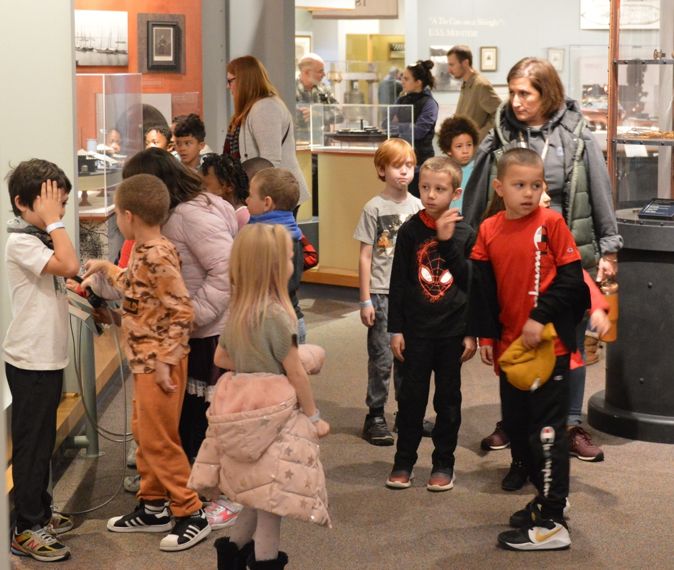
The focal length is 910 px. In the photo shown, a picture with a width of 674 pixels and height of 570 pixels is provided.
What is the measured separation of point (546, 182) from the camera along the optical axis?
3.73 m

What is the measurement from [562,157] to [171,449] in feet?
6.33

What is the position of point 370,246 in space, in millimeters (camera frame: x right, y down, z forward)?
(152, -173, 4133)

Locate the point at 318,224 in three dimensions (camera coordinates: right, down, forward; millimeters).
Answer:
(-159, -517, 7801)

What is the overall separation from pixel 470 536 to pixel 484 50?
8.67 meters

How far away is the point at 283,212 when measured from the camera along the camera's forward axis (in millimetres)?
3727

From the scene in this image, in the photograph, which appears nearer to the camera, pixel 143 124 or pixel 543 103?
pixel 543 103

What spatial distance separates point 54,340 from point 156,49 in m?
5.71

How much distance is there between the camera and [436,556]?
3.10 meters

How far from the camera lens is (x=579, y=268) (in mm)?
3064

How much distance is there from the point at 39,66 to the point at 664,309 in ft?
9.66

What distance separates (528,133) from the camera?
375cm

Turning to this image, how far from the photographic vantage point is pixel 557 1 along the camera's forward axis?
1081 cm

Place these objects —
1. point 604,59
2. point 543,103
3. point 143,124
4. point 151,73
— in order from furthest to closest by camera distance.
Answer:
1. point 604,59
2. point 151,73
3. point 143,124
4. point 543,103

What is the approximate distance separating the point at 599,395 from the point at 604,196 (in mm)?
1271

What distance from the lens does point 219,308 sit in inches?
128

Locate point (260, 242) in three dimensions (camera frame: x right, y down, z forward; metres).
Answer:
(-0.21, -0.11, 2.46)

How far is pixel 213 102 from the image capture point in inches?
329

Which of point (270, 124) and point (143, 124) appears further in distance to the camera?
point (143, 124)

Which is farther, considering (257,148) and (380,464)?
(257,148)

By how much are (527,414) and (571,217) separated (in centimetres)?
98

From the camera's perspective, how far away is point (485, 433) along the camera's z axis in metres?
4.38

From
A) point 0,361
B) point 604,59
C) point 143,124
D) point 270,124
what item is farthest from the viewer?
point 604,59
